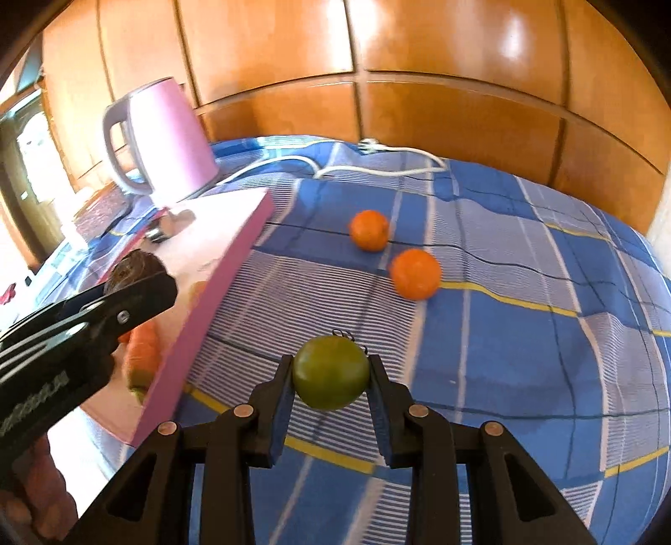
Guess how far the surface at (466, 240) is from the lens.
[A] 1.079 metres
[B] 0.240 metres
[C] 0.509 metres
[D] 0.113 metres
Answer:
B
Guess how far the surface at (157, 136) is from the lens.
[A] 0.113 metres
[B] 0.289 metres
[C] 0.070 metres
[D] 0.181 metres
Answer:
B
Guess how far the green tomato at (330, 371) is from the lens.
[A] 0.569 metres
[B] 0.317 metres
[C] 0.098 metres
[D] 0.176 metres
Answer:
C
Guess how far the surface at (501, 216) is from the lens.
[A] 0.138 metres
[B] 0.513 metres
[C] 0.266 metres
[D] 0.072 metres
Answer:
C
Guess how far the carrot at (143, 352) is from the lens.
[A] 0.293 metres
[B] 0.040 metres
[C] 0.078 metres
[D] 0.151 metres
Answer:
D
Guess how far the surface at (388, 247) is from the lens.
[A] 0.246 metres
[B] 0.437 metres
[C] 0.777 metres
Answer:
A
